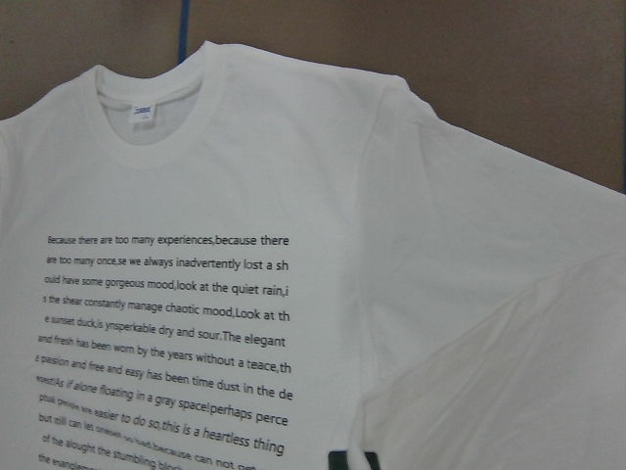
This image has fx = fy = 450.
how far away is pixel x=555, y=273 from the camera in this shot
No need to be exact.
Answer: 0.33 metres
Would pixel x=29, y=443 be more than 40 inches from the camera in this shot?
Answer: no
